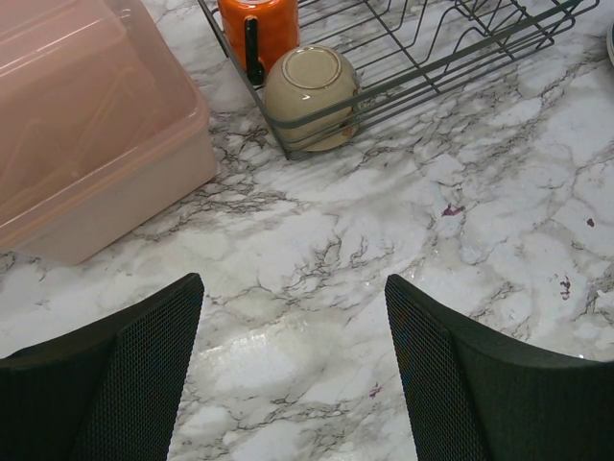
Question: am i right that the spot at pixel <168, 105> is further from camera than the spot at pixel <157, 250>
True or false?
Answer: false

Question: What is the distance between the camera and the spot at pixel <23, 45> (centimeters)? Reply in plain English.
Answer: 22.0 cm, roughly.

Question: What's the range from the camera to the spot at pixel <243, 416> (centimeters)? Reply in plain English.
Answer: Depth: 33.9 cm.

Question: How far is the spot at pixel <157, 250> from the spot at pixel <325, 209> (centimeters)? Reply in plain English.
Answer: Estimated: 18.3 cm.

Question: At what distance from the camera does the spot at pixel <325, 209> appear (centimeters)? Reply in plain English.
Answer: It's roughly 40.7 cm from the lens.

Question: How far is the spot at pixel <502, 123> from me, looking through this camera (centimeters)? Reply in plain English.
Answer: It's roughly 44.1 cm from the lens.

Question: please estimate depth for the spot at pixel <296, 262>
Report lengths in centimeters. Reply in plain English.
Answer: Around 38.8 cm.

